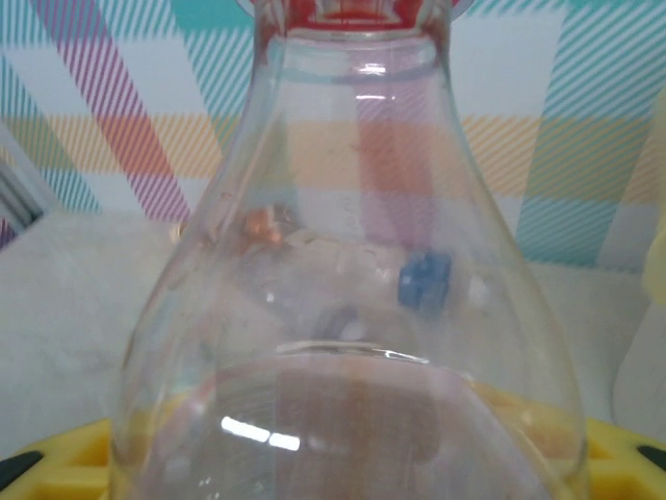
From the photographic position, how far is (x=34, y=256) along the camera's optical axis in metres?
0.596

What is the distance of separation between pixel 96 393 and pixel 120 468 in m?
0.424

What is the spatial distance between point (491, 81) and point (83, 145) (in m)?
0.530

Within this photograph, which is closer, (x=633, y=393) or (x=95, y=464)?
(x=95, y=464)

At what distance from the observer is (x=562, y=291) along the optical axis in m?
0.427

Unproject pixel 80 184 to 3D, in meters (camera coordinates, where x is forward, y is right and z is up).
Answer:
(0.630, -0.384, 0.103)

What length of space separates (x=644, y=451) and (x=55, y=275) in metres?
0.654

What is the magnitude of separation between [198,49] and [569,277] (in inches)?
18.10

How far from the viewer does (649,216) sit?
0.398 meters

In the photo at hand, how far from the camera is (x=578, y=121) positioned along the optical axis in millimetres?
359

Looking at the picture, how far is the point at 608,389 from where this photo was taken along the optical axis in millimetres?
347

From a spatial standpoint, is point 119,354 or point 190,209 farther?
point 190,209

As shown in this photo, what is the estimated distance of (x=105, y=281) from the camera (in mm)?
535

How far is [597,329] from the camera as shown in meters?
0.389

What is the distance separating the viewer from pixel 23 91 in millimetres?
530

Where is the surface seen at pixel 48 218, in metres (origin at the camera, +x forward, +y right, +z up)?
(0.667, -0.461, 0.055)

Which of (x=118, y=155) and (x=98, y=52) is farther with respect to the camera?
(x=118, y=155)
